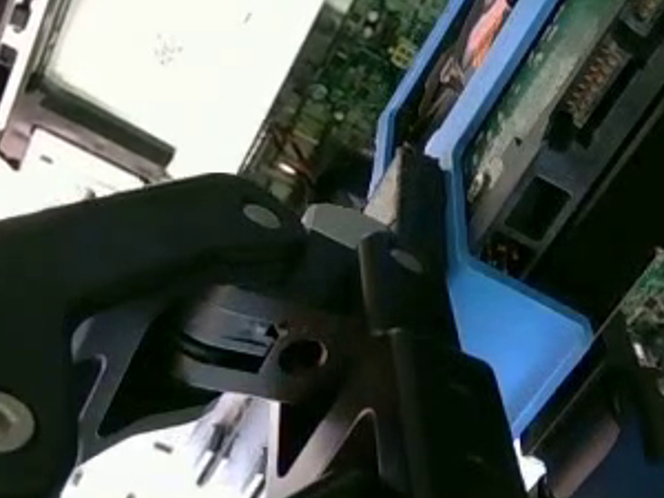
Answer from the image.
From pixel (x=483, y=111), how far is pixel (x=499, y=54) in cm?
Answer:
1.1 cm
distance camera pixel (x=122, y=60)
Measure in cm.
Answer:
32.4 cm
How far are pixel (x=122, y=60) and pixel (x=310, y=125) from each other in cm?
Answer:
16.2 cm
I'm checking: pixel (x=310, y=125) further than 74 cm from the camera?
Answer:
no
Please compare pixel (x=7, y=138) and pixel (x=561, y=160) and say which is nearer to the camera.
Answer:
pixel (x=561, y=160)
